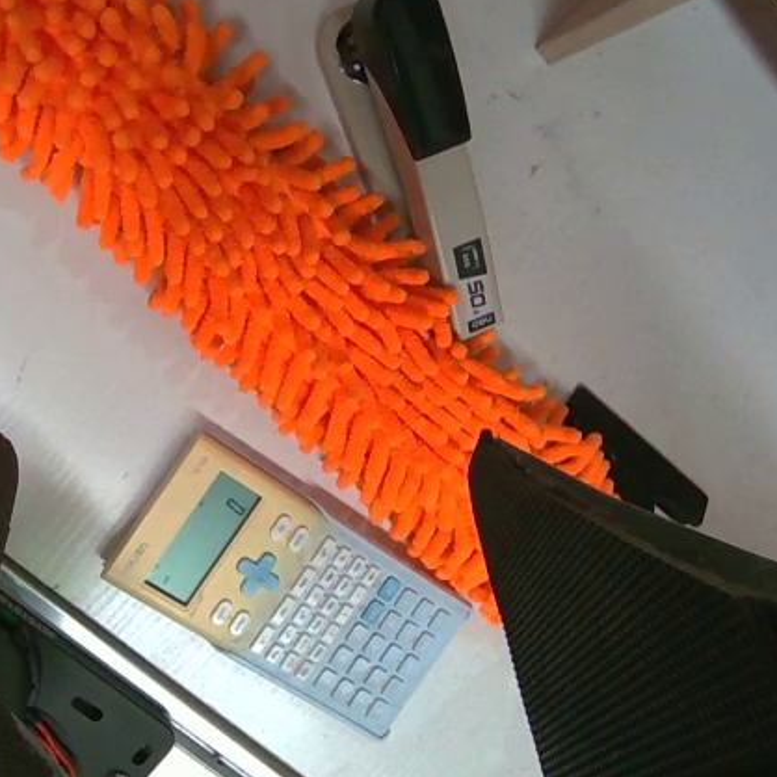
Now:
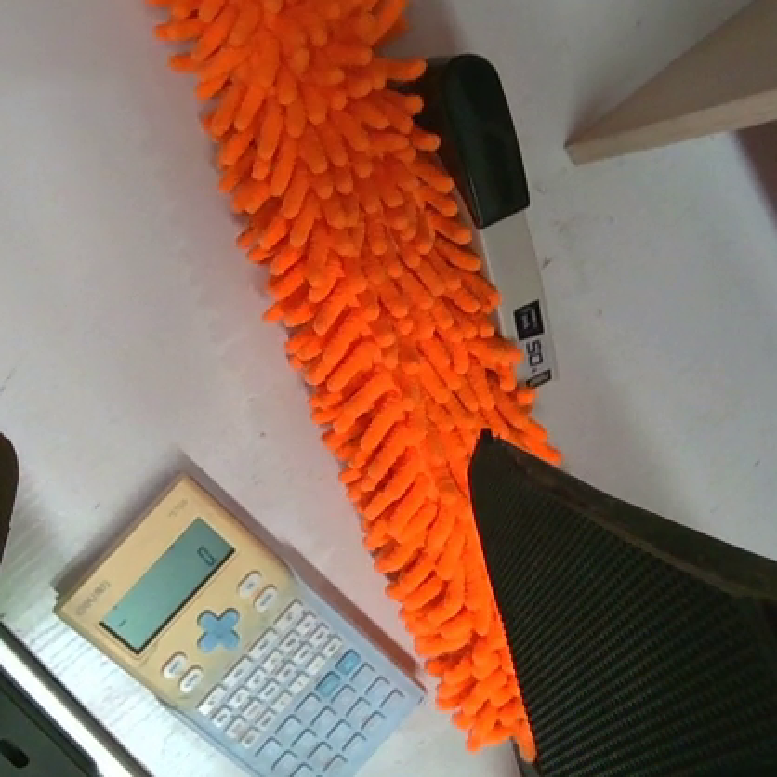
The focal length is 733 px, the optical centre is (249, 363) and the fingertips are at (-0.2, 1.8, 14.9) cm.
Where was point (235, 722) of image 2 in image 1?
[288, 657]
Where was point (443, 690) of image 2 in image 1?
[486, 607]
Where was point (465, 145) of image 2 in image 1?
[411, 74]
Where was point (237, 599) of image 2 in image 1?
[271, 543]
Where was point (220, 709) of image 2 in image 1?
[272, 646]
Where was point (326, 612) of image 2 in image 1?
[360, 544]
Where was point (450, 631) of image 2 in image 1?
[469, 570]
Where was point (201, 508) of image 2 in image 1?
[223, 462]
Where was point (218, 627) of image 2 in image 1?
[257, 571]
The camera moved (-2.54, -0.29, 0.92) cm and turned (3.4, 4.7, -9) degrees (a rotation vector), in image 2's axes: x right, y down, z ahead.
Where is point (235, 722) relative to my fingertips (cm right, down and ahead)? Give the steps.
Same point in image 1: (288, 657)
Lens distortion: small
Corrected for the turn = (288, 657) rotated by (-3.4, -4.7, 9) degrees = (177, 707)
Parallax in x = 177 - 235 = -58 px
Pixels from centre = 177 - 249 = -72 px
Depth = (focal length * move right - pixels from centre * move ahead) / parallax = (733 * (-2.54) - (-72) * 0.92) / (-58) = (-1861.82 - (-66.24)) / (-58) = -1795.58 / (-58) = 31.0 cm
Right of the camera = (x - centre x) * depth / focal length = (235 - 249) * 31.0 / 733 = -0.6 cm
Down from the camera = (y - centre y) * depth / focal length = (722 - 363) * 31.0 / 733 = 15.2 cm
From the fingertips = (right, down, depth) - fingertips = (-0.6, 15.2, 31.0) - (-0.2, 1.8, 14.9) = (-0.4, 13.4, 16.1) cm
Would the fingertips close on that exact spot? no
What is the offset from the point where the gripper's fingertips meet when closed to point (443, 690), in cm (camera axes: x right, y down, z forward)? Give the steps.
Same point in image 1: (486, 607)
Lens distortion: small
Corrected for the turn = (486, 607) rotated by (-3.4, -4.7, 9) degrees = (382, 680)
Parallax in x = 382 - 443 = -61 px
Pixels from centre = 382 - 249 = 133 px
Depth = (focal length * move right - pixels from centre * move ahead) / parallax = (733 * (-2.54) - 133 * 0.92) / (-61) = (-1861.82 - 122.36) / (-61) = -1984.18 / (-61) = 32.5 cm
Right of the camera = (x - centre x) * depth / focal length = (443 - 249) * 32.5 / 733 = 8.6 cm
Down from the camera = (y - centre y) * depth / focal length = (690 - 363) * 32.5 / 733 = 14.5 cm
From the fingertips = (right, down, depth) - fingertips = (8.6, 14.5, 32.5) - (-0.2, 1.8, 14.9) = (8.8, 12.7, 17.6) cm
Would the fingertips close on that exact spot? no
